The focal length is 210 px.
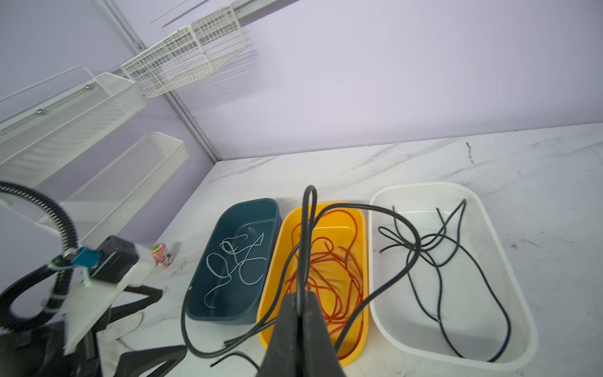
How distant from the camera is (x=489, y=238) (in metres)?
0.287

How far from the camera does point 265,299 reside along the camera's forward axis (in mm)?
340

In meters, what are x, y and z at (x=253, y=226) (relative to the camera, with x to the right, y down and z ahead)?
(-0.115, 0.106, 0.543)

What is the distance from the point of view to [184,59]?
0.624 meters

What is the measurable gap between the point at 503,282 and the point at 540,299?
0.220 feet

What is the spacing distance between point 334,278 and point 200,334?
0.277 m

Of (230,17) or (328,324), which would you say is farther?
(230,17)

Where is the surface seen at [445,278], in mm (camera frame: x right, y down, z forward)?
(224, 138, 322)

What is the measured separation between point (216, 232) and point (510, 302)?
50.4 cm

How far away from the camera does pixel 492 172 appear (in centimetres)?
41.3

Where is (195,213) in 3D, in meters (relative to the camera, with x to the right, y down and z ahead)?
(-0.331, 0.095, 0.686)

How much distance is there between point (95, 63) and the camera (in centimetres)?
57.0

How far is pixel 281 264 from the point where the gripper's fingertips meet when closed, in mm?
316

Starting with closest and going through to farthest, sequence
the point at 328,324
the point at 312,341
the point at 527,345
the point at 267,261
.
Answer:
the point at 312,341
the point at 527,345
the point at 328,324
the point at 267,261

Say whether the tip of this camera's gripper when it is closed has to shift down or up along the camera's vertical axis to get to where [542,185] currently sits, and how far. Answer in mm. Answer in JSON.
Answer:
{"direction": "up", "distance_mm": 44}

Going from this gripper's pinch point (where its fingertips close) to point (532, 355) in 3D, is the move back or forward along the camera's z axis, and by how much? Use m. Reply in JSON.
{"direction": "forward", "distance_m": 0.107}

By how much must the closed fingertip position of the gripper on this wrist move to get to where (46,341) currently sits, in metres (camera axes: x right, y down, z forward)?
(-0.223, 0.083, 0.094)

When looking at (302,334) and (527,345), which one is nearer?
(302,334)

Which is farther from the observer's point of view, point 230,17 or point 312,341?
point 230,17

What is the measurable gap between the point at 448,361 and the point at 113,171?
78.5 cm

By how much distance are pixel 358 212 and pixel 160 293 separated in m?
0.339

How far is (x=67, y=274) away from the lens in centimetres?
19.1

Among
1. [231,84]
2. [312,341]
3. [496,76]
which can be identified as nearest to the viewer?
[312,341]

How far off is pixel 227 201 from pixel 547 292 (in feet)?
2.221

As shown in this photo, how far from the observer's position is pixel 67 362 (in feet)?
0.630

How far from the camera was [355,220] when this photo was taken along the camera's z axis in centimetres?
41.2

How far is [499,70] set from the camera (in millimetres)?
420
